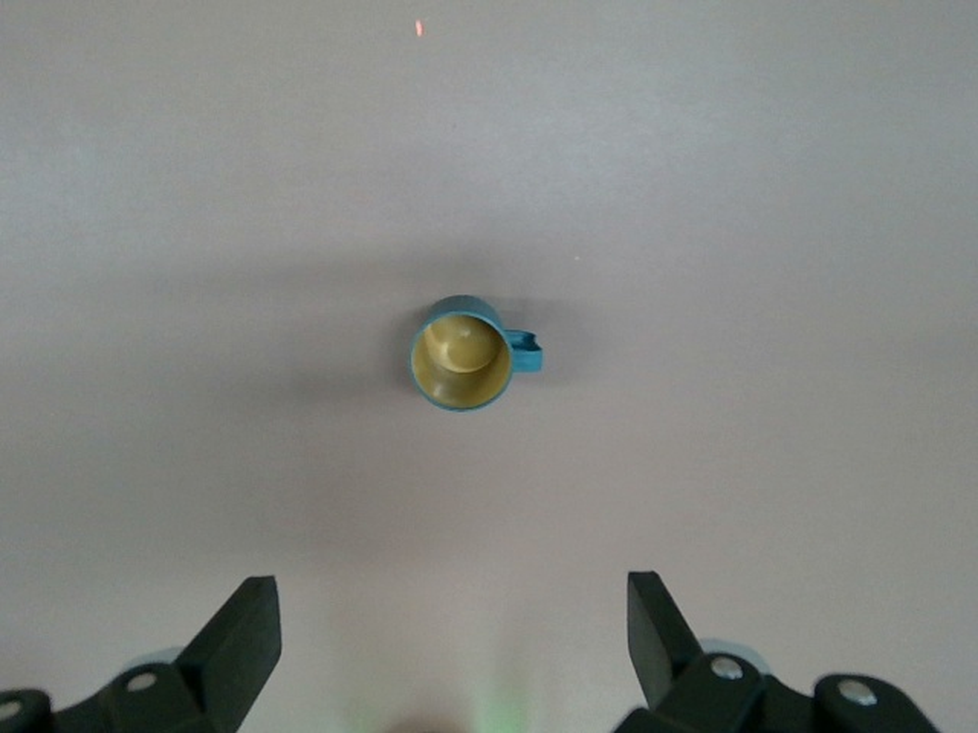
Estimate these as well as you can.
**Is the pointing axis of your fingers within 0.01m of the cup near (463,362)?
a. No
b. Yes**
a

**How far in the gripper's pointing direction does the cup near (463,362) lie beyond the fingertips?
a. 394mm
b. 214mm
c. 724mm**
a

